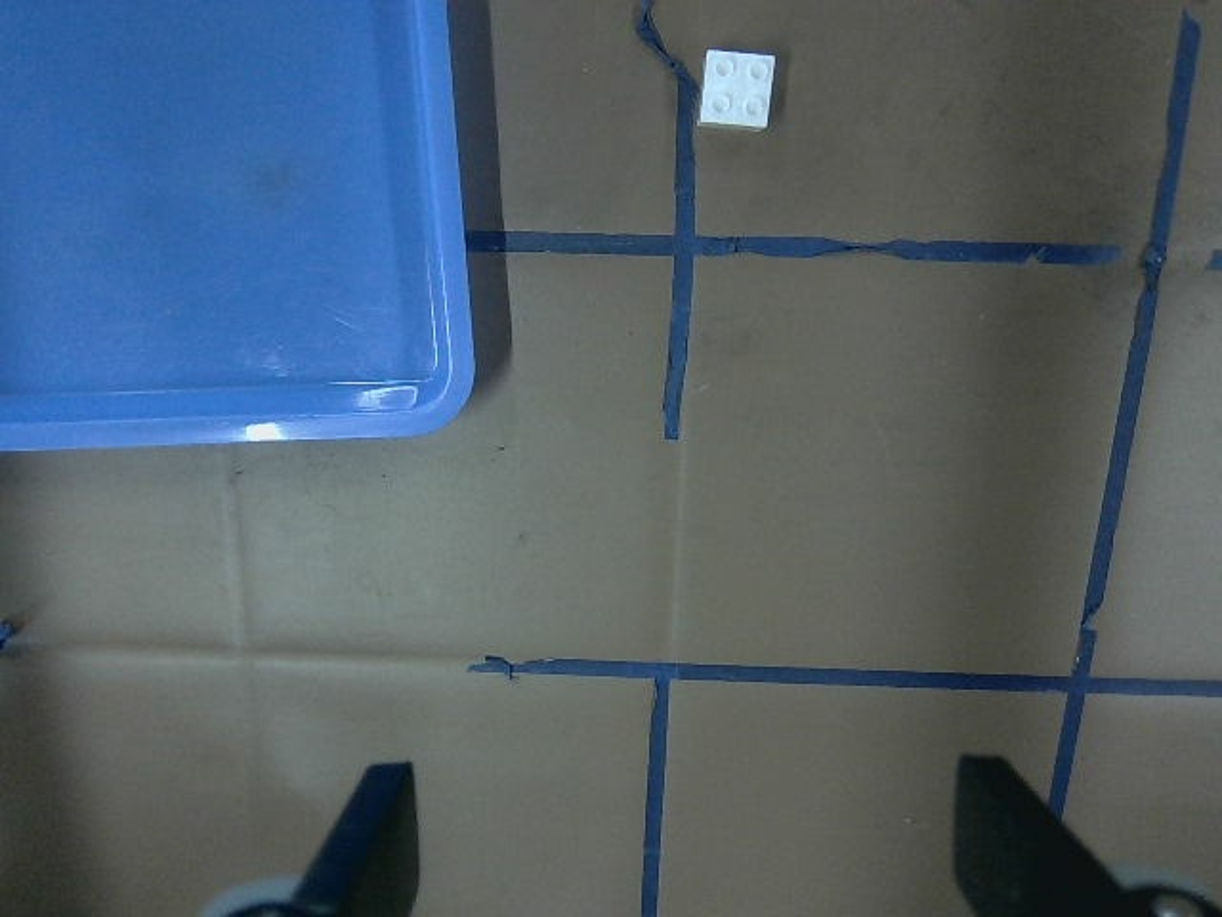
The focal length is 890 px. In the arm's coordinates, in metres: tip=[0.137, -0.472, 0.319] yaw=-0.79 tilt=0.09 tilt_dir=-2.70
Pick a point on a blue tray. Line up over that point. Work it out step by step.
Blue tray: pixel (235, 258)
Where the gripper would land: (655, 448)
Offset right in the picture ≈ -0.218 m
Offset up in the picture ≈ 0.105 m
Picture right, in the arm's axes = (cos(yaw), sin(yaw)) = (cos(-0.79), sin(-0.79)) = (0.704, -0.710)
Picture up, in the arm's axes = (-sin(yaw), cos(yaw)) = (0.710, 0.704)
Move = offset right × picture right + offset up × picture up = -0.218 × (0.704, -0.710) + 0.105 × (0.710, 0.704) = (-0.079, 0.229) m
Goal = tip + move = (0.137, -0.472) + (-0.079, 0.229) = (0.058, -0.243) m
Length of the move = √((-0.079)² + 0.229²) = 0.242 m
Lined up to begin with (within 0.02 m)? 0.242 ≥ 0.02, so no
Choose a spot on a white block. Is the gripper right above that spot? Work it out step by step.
White block: pixel (736, 96)
Where the gripper would land: (655, 448)
Offset right in the picture ≈ 0.040 m
Offset up in the picture ≈ 0.173 m
Picture right, in the arm's axes = (cos(yaw), sin(yaw)) = (cos(-0.79), sin(-0.79)) = (0.704, -0.710)
Picture up, in the arm's axes = (-sin(yaw), cos(yaw)) = (0.710, 0.704)
Move = offset right × picture right + offset up × picture up = 0.040 × (0.704, -0.710) + 0.173 × (0.710, 0.704) = (0.151, 0.093) m
Goal = tip + move = (0.137, -0.472) + (0.151, 0.093) = (0.288, -0.379) m
Length of the move = √(0.151² + 0.093²) = 0.177 m
Lined up (within 0.02 m)? 0.177 ≥ 0.02, so no
